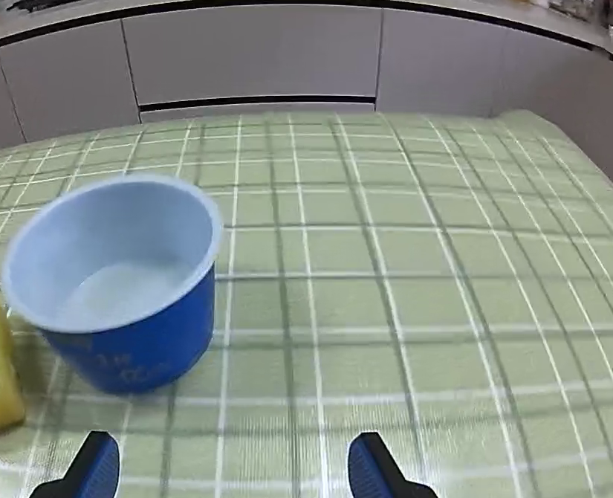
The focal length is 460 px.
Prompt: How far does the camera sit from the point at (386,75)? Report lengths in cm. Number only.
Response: 139.4

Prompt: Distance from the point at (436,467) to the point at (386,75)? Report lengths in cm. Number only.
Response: 141.9

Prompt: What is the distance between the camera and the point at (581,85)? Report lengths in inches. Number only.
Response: 56.0

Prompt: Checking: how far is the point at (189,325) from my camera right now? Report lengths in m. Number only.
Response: 0.147

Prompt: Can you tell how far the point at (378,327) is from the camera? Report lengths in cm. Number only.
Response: 19.2

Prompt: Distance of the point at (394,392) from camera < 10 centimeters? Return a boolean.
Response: false

